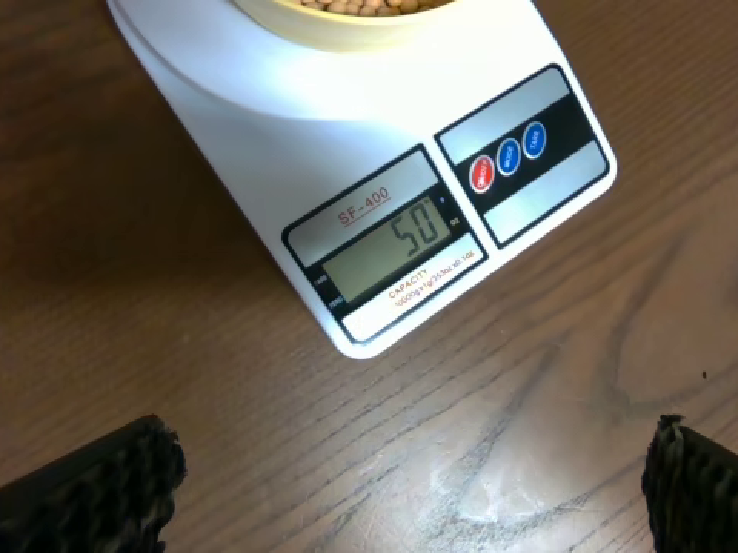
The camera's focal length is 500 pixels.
To center the scale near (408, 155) on the tool axis, the gripper moves 0.3 cm left and 2.8 cm up.
In camera coordinates, the scale has a depth of 19.7 cm.
